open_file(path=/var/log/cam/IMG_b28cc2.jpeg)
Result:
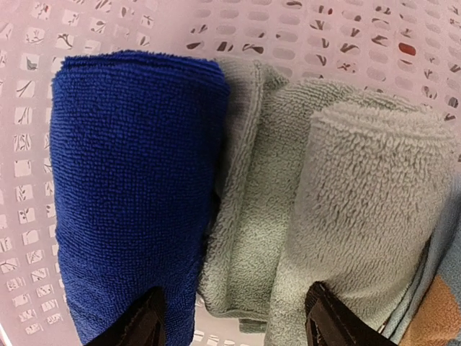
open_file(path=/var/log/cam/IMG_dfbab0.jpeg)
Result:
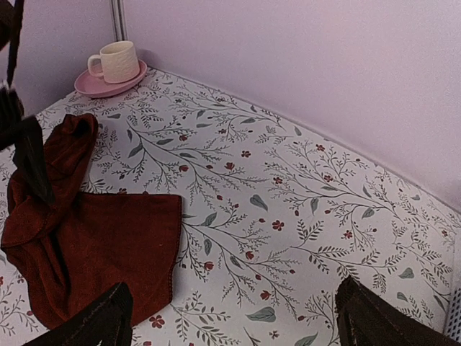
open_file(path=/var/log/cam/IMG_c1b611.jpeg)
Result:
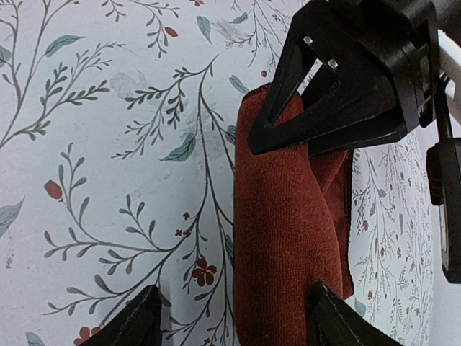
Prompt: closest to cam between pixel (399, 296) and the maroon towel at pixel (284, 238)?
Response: Looks like the maroon towel at pixel (284, 238).

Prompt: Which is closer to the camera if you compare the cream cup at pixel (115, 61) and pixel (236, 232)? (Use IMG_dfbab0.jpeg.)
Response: Closer: pixel (236, 232)

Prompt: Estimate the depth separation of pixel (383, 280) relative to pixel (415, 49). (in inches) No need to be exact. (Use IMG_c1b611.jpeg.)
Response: Just about 7 inches.

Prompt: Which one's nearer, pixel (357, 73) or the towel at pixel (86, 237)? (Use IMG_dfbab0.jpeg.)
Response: Should be the towel at pixel (86, 237).

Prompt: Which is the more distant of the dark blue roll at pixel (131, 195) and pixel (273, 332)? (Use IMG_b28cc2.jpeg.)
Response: Pixel (273, 332) sits farther back.

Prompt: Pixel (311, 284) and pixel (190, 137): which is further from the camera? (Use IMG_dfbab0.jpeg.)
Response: Pixel (190, 137), I'd say.

